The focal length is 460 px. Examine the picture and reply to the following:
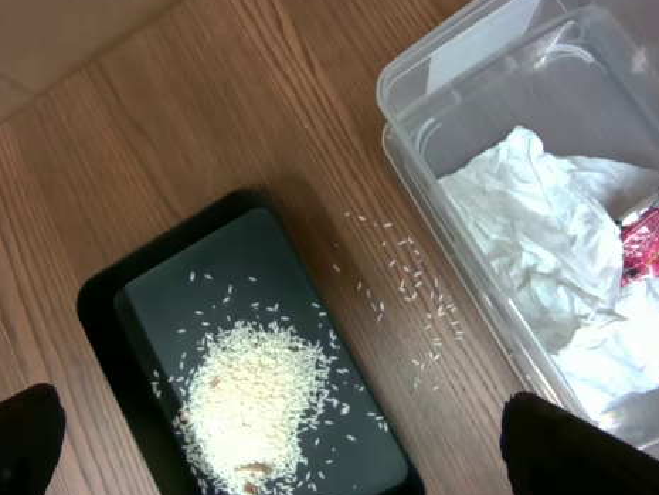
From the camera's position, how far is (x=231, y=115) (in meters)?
0.398

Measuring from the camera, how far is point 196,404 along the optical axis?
0.384m

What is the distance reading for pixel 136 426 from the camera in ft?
1.182

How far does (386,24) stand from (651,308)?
0.285 m

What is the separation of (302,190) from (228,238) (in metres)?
0.075

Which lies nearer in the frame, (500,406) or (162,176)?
(500,406)

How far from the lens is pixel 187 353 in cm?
38.7

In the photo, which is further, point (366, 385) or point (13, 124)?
point (13, 124)

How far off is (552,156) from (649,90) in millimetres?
94

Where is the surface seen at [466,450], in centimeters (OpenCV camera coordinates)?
(10.4, 15.5, 36.1)

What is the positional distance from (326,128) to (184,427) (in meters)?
0.282

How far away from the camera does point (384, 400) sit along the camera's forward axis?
0.370 metres

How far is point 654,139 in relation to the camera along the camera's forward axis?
360mm

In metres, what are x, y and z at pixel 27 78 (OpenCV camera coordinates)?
(-0.276, -0.155, 0.394)

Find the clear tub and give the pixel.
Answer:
(452,43)

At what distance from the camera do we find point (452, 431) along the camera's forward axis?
0.363m

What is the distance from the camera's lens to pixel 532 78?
0.371 meters

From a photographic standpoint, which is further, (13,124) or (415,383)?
(13,124)
